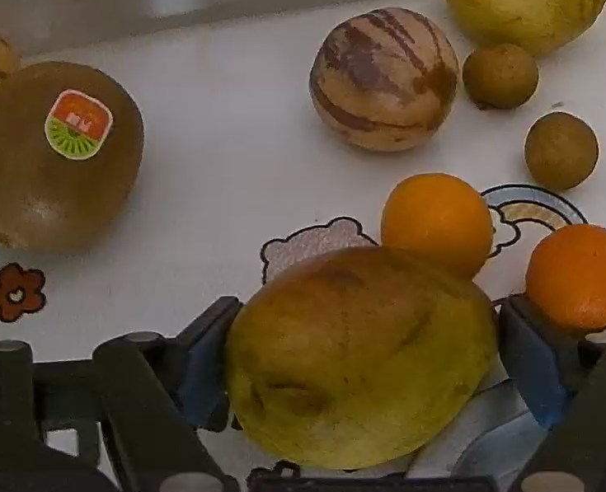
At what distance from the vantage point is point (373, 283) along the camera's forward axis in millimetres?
117

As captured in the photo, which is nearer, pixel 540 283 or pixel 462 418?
pixel 462 418

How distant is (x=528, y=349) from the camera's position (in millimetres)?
109

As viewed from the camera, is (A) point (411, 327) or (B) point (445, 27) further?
(B) point (445, 27)

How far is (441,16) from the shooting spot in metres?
0.262

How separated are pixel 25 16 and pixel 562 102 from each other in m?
0.235

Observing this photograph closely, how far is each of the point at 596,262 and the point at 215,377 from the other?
11.2cm

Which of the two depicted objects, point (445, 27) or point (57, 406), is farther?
point (445, 27)

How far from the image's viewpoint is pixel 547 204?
206 millimetres

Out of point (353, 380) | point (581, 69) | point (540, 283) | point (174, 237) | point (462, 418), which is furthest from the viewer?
point (581, 69)

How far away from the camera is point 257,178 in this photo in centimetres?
21.2

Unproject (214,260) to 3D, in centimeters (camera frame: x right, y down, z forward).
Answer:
(-2.8, 0.5, 19.4)

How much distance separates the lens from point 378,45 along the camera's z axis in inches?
7.28

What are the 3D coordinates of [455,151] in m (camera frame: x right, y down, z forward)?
(0.056, -0.034, 0.220)

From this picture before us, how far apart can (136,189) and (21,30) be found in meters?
0.105

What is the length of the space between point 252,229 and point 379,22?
79 millimetres

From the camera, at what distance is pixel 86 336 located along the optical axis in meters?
0.178

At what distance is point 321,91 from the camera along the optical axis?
0.198 meters

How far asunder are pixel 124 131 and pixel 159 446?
0.128 metres

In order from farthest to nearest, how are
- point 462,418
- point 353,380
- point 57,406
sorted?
point 462,418 > point 353,380 > point 57,406

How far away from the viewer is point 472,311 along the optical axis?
0.398ft

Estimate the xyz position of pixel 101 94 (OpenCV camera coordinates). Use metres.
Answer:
(-0.061, -0.044, 0.174)
